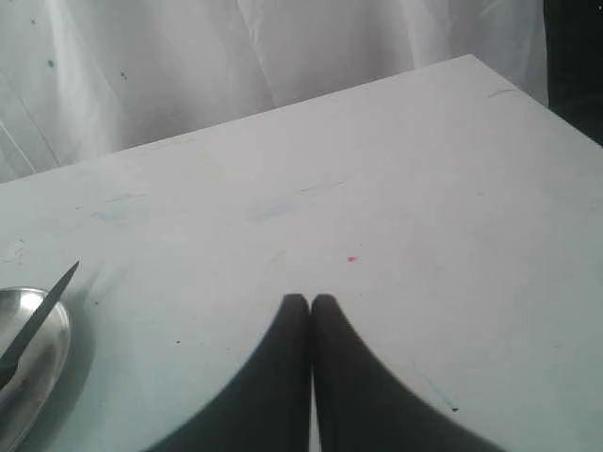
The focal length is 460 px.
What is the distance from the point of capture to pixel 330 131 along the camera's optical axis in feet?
2.075

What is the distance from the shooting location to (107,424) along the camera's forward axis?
324 millimetres

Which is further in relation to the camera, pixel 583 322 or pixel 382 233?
pixel 382 233

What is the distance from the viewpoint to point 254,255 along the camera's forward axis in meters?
0.444

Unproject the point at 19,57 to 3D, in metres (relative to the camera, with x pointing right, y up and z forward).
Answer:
(-0.475, 0.249, 0.793)

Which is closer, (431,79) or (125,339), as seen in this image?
(125,339)

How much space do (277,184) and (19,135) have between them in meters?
0.598

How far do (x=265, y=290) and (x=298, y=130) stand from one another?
318 millimetres

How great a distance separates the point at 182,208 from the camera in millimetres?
552

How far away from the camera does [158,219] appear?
544 millimetres

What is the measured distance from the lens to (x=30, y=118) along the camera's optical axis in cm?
85.1

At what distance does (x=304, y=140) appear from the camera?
62.7 centimetres

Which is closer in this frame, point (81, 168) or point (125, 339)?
point (125, 339)

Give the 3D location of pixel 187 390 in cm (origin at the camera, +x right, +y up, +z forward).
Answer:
(-8.0, -13.2, 33.2)

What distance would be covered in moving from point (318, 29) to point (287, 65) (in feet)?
0.252

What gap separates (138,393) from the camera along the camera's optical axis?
34.1 cm

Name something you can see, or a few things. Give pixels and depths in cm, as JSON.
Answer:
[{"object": "knife", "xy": [39, 320], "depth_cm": 40.7}]

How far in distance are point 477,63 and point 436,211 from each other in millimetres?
370
